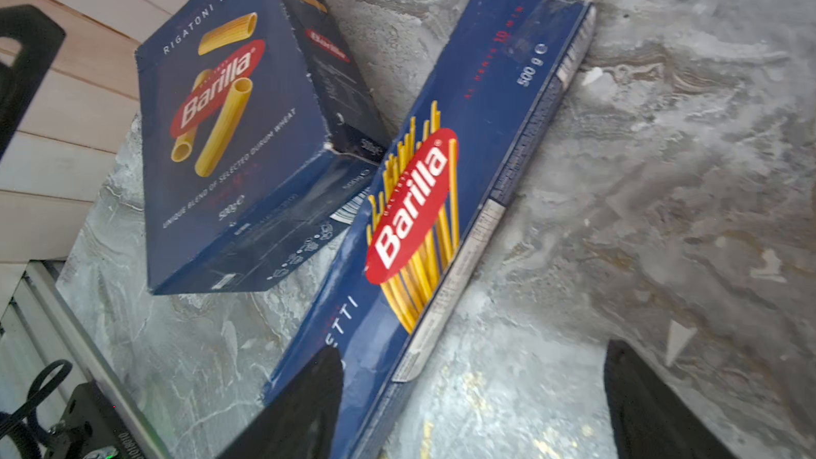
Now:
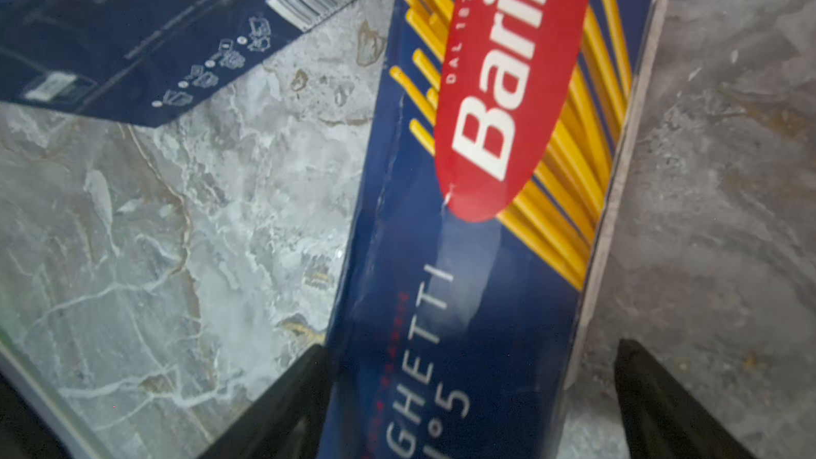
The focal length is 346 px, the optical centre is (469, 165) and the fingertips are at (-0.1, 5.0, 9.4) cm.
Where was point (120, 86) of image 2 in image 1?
[253, 273]
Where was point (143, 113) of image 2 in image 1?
[261, 284]
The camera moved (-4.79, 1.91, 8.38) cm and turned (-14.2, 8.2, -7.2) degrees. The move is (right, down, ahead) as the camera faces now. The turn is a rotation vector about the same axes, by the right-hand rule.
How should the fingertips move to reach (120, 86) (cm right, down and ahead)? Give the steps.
Match in image 1: (253, 273)
Lens distortion: small, but non-square pixels can throw off triangulation
Depth by eye ~ 12.7 cm
Right of the camera ~ -12.8 cm
Down from the camera ~ -2.7 cm
Offset = (right, down, depth) - fingertips = (-12.8, -2.7, 12.7) - (-0.1, 5.0, 9.4) = (-12.7, -7.7, 3.3) cm
If I closed now, would that point be between the fingertips? no
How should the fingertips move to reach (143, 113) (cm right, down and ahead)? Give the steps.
Match in image 1: (261, 284)
Lens distortion: small, but non-square pixels can throw off triangulation
Depth by eye ~ 14.3 cm
Right of the camera ~ -13.5 cm
Down from the camera ~ -2.0 cm
Offset = (right, down, depth) - fingertips = (-13.5, -2.0, 14.3) - (-0.1, 5.0, 9.4) = (-13.4, -7.0, 4.9) cm
If I closed now, would that point be between the fingertips? no
